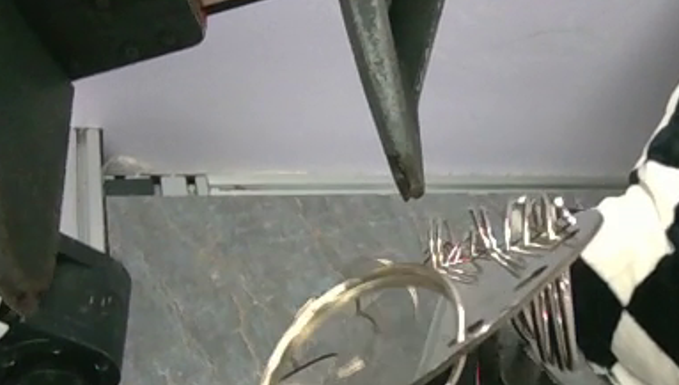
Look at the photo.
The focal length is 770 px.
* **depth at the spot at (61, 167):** 19.2 centimeters.
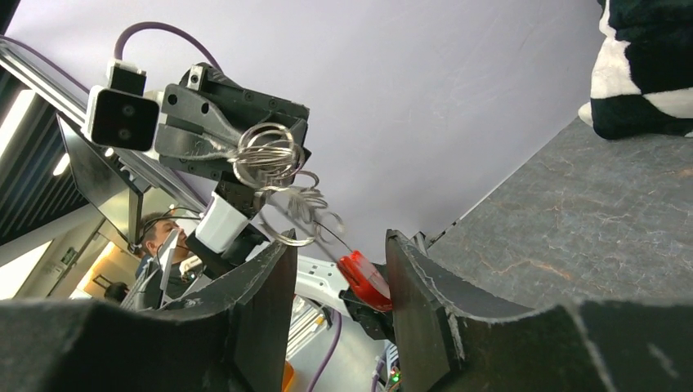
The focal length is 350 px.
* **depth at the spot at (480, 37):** 66.3 centimeters.
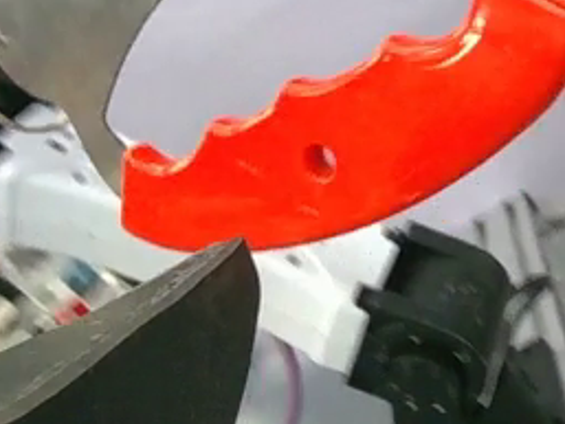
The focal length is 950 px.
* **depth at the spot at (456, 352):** 45.2 centimeters.
